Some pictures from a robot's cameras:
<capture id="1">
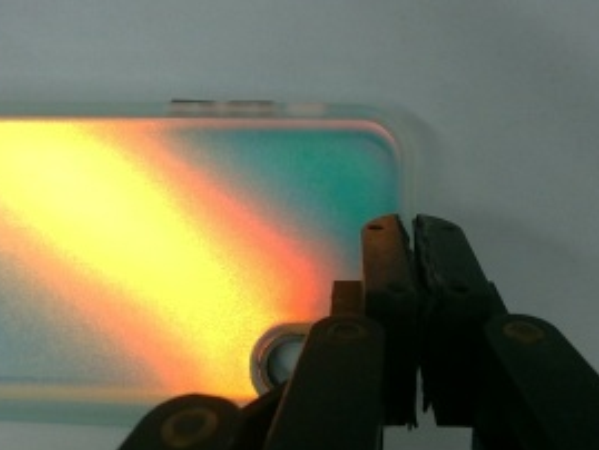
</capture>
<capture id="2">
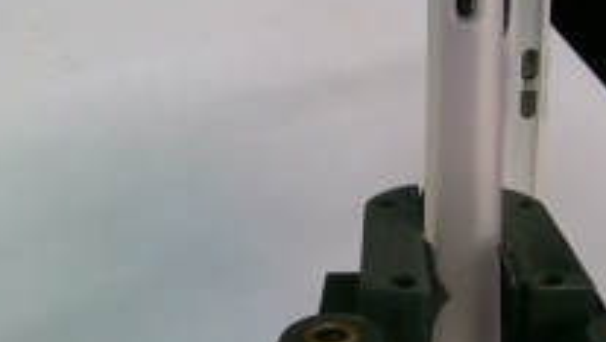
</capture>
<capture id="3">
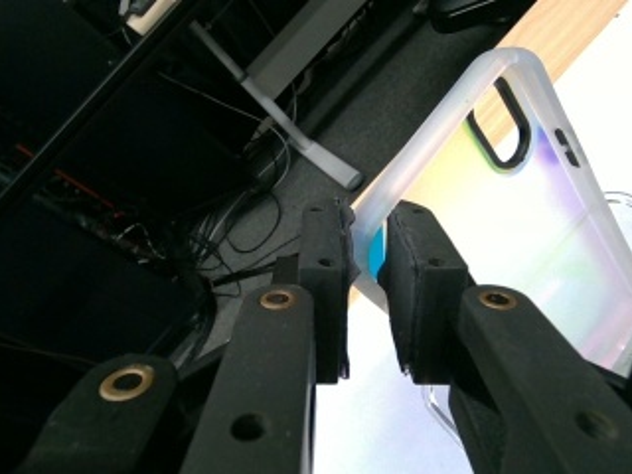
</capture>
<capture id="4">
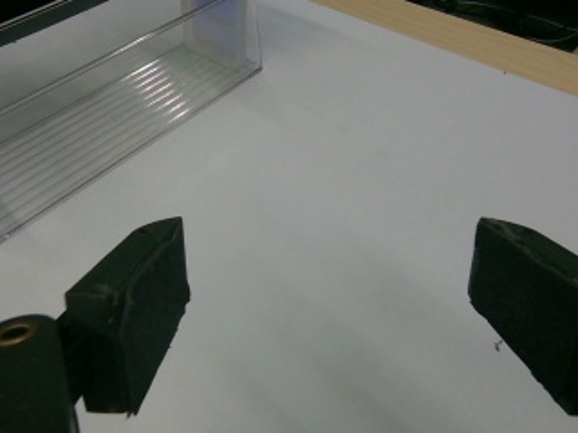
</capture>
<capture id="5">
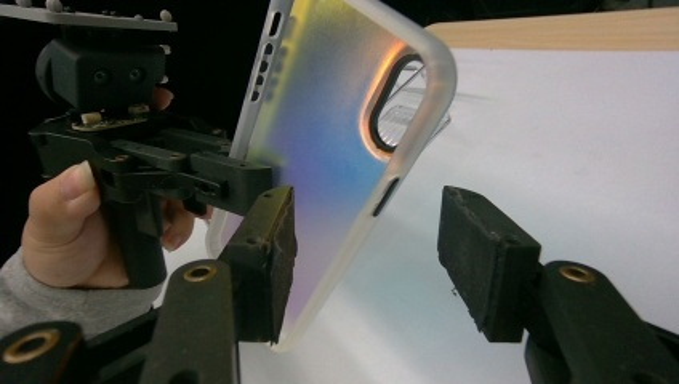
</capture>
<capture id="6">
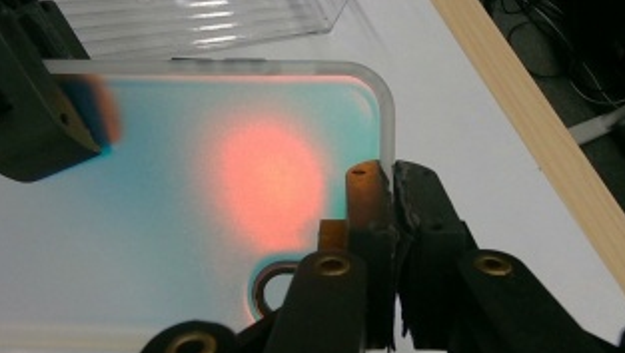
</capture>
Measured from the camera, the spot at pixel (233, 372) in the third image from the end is 19.1 centimeters away.
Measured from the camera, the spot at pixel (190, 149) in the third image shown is 153.0 centimeters away.
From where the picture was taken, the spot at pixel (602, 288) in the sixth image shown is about 30.8 centimeters away.
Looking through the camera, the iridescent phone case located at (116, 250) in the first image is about 12.6 centimeters away.
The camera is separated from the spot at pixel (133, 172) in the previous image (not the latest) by 15.2 centimeters.
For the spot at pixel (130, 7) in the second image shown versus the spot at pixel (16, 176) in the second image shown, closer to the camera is the spot at pixel (16, 176) in the second image shown.
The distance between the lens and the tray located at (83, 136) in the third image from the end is 30.3 centimeters.
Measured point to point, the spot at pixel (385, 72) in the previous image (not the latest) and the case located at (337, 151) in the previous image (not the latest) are 3.3 centimeters apart.
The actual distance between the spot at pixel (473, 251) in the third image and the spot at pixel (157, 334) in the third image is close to 135.4 centimeters.
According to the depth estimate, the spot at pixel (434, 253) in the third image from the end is 22.3 centimeters from the camera.
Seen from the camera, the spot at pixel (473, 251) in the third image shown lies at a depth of 13.9 centimeters.
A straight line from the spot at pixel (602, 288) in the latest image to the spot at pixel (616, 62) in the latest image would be 172.5 centimeters long.
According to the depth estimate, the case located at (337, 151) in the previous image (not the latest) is 12.6 centimeters from the camera.
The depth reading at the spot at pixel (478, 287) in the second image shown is 9.1 centimeters.
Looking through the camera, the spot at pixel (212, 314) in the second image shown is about 23.1 centimeters away.
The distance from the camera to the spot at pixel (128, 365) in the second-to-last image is 5.7 centimeters.
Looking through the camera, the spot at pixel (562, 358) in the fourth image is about 6.8 centimeters away.
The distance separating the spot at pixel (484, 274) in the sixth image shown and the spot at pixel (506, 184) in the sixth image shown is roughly 28.4 centimeters.
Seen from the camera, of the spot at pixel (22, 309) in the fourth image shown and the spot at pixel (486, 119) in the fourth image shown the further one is the spot at pixel (486, 119) in the fourth image shown.
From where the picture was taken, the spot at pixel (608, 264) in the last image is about 35.0 centimeters away.
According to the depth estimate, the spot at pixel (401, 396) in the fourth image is 17.9 centimeters from the camera.
